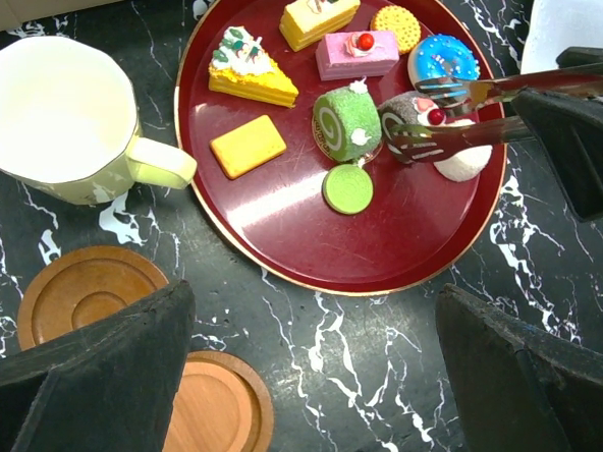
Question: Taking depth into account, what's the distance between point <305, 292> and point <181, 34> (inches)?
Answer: 9.6 inches

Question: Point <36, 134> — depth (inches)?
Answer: 9.4 inches

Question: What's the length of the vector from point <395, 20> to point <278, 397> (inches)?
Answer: 14.0 inches

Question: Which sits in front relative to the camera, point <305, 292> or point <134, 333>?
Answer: point <134, 333>

